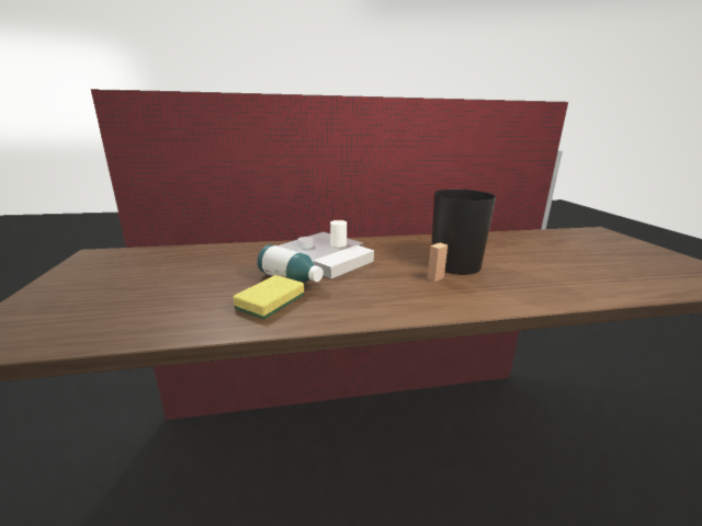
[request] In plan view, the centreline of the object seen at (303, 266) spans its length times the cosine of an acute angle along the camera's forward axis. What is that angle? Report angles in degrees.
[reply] 55
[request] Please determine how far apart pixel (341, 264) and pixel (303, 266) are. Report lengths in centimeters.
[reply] 10.8
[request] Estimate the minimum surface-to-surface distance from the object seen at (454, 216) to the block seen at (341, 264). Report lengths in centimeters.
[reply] 13.8
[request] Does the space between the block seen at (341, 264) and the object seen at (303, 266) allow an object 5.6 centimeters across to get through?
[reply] No
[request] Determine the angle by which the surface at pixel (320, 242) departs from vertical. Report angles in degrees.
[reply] 90
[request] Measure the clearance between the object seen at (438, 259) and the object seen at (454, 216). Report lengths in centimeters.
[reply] 2.6
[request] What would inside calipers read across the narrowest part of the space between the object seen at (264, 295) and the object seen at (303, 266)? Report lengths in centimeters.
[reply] 0.8
